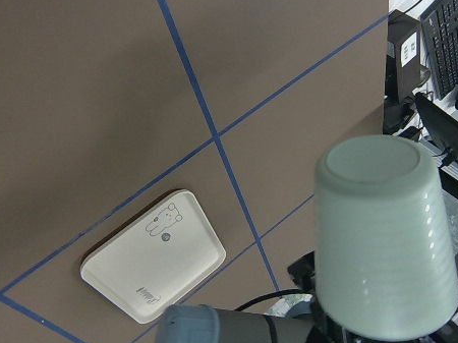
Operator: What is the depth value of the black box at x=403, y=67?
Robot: 110.0 cm.
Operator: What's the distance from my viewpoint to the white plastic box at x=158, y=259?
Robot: 87.5 cm.
